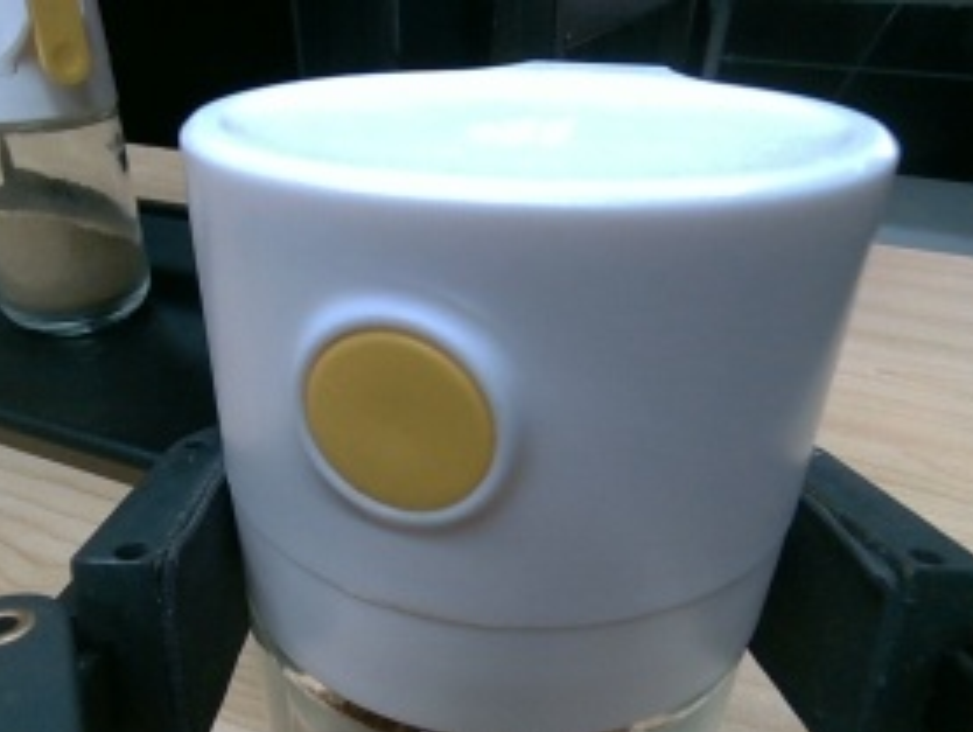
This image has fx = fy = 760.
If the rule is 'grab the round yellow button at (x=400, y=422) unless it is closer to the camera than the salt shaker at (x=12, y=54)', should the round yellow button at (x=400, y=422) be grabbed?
no
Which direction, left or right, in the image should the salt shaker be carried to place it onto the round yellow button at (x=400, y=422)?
right
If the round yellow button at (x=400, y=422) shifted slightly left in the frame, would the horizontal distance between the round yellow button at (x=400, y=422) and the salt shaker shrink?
yes
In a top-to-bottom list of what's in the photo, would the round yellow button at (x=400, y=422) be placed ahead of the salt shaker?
no
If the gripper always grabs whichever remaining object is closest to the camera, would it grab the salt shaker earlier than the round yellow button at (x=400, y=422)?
no
